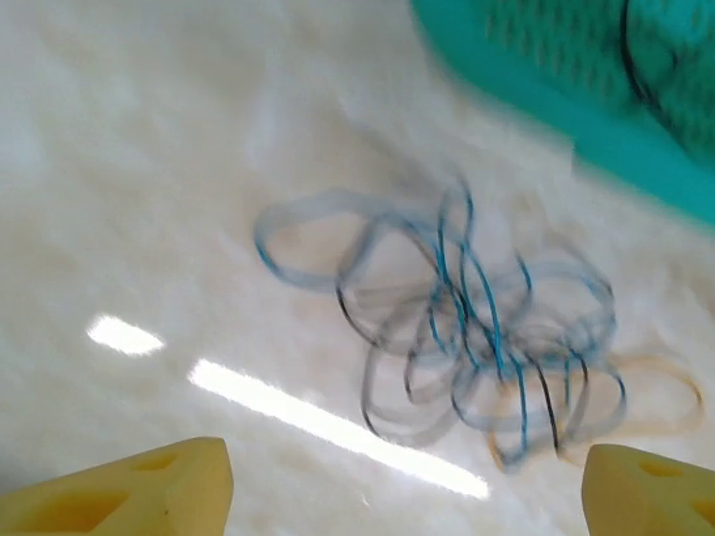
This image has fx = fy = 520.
Please estimate how far the teal basket near (526,29) lies ahead of the gripper tips along its pointing axis. Measure in cm. Just the number.

17.9

Move the jaws to point at the teal basket near (526,29): how far each way? Measure in cm. Just the number. Use signs: + is right and down.

[5.1, -7.2]

